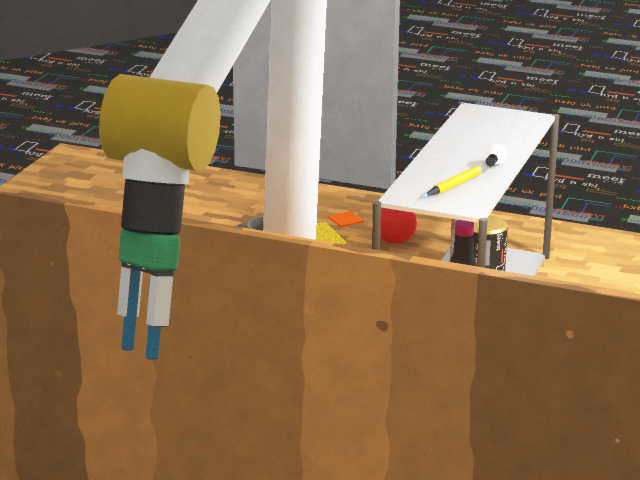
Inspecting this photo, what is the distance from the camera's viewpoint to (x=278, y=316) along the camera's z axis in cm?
231.5

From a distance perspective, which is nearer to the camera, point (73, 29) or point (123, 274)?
point (123, 274)

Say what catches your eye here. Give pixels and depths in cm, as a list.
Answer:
- tile [346, 219]: 321.8 cm

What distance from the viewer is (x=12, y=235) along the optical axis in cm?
242.5

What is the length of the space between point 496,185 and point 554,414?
55.6cm

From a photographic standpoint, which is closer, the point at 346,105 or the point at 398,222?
the point at 398,222

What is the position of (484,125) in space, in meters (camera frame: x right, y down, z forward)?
(0.286, -0.199, 2.911)

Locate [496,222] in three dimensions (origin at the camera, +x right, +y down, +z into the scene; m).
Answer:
(0.310, -0.031, 2.936)

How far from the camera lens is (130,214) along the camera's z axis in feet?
6.58

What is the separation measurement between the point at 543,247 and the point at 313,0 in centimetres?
86.7

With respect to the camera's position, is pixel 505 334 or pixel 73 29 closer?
pixel 505 334

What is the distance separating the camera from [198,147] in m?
2.00

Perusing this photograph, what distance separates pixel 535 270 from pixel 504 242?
0.12m

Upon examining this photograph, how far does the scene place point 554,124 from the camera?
116.51 inches

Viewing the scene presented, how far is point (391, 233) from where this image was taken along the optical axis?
3.09 meters

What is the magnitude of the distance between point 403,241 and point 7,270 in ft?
2.95

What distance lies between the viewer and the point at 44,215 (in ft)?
7.84

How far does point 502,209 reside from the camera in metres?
4.89
